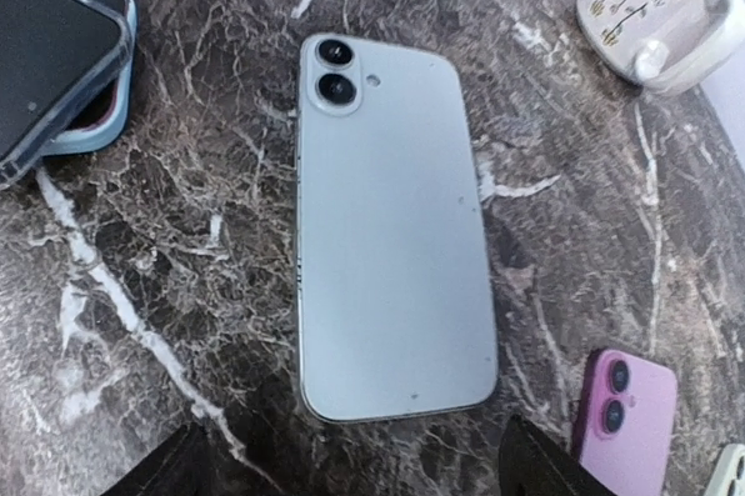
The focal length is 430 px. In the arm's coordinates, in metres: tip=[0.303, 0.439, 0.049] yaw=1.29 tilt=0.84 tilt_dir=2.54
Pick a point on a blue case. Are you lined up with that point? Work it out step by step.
Blue case: at (123, 95)
Going straight down, the gripper lands at: (321, 432)
Offset right in the picture ≈ -0.076 m
Offset up in the picture ≈ 0.103 m
Picture right, in the arm's axes = (cos(yaw), sin(yaw)) = (cos(1.29), sin(1.29)) = (0.277, 0.961)
Picture up, in the arm's axes = (-sin(yaw), cos(yaw)) = (-0.961, 0.277)
Move = offset right × picture right + offset up × picture up = -0.076 × (0.277, 0.961) + 0.103 × (-0.961, 0.277) = (-0.120, -0.045) m
New position = tip + move = (0.303, 0.439) + (-0.120, -0.045) = (0.183, 0.394) m
Length of the move = √((-0.120)² + (-0.045)²) = 0.128 m
Lined up (within 0.02 m)? 0.128 ≥ 0.02, so no
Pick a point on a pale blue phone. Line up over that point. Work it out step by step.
Pale blue phone: at (386, 230)
Going straight down, the gripper lands at: (321, 432)
Offset right in the picture ≈ 0.020 m
Offset up in the picture ≈ 0.066 m
Picture right, in the arm's axes = (cos(yaw), sin(yaw)) = (cos(1.29), sin(1.29)) = (0.277, 0.961)
Picture up, in the arm's axes = (-sin(yaw), cos(yaw)) = (-0.961, 0.277)
Move = offset right × picture right + offset up × picture up = 0.020 × (0.277, 0.961) + 0.066 × (-0.961, 0.277) = (-0.058, 0.038) m
New position = tip + move = (0.303, 0.439) + (-0.058, 0.038) = (0.245, 0.477) m
Length of the move = √((-0.058)² + 0.038²) = 0.069 m
Lined up already (within 0.02 m)? 0.069 ≥ 0.02, so no
